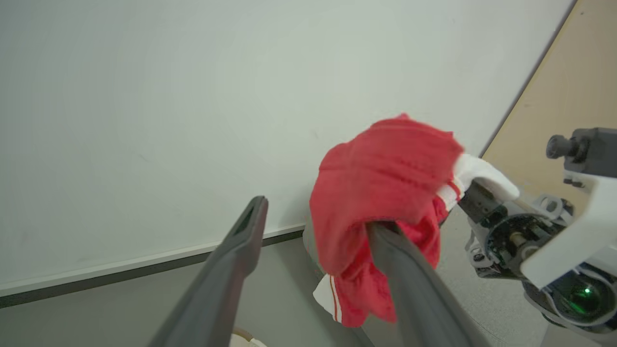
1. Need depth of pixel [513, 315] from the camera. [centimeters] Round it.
42 centimeters or so.
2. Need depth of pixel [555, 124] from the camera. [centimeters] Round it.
It's about 116 centimeters away.
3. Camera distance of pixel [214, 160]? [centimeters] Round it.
I'd estimate 57 centimeters.
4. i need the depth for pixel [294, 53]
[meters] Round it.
Pixel [294, 53] sits about 0.54 meters away.
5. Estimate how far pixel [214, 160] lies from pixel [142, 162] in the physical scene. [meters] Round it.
Just about 0.15 meters.
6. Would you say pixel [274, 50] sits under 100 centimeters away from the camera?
yes
